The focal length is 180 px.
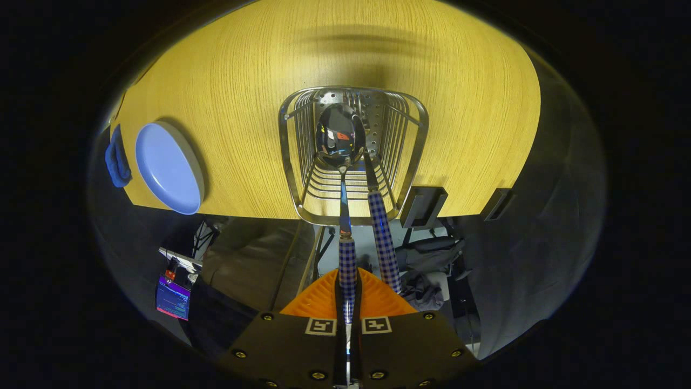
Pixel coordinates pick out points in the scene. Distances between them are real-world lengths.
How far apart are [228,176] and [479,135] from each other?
36.7 cm

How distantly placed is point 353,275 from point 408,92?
0.203 metres

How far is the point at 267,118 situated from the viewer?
169 mm

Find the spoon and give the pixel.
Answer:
(339, 142)

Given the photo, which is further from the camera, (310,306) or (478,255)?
(478,255)

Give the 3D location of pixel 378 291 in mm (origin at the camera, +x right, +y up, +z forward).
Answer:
(18, -66, 99)

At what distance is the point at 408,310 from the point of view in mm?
76

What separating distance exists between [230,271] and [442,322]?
43.7 centimetres

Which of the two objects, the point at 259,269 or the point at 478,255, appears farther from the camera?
the point at 478,255

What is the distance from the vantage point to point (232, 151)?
195 millimetres

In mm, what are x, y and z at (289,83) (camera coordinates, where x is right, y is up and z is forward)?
(-64, 144, 140)

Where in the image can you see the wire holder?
(415, 116)

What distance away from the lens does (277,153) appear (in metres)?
0.201

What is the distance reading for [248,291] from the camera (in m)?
0.279

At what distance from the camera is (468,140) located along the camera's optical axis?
18.3 centimetres

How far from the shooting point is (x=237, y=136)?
182 mm

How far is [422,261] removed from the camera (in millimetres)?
960

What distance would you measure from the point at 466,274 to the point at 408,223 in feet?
3.186

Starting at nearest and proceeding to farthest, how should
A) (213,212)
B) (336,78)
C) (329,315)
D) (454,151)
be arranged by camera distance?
(329,315), (336,78), (454,151), (213,212)
